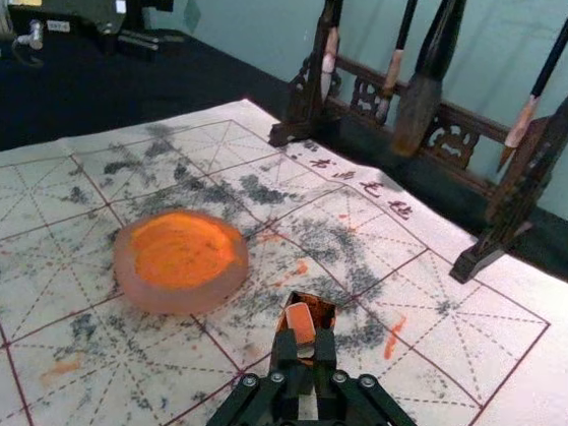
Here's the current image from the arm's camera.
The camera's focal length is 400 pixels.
Please report the distance between the lens and the point at column 469, row 401. I need it in mm. A rough figure will do.
Approx. 230 millimeters.
Of the two, the point at column 136, row 115 and the point at column 327, row 247, which one is farther back?
The point at column 136, row 115.
Looking at this photo, what's the depth of the point at column 126, row 39? I need it in mm. A rough figure will do.
Approx. 364 millimeters.
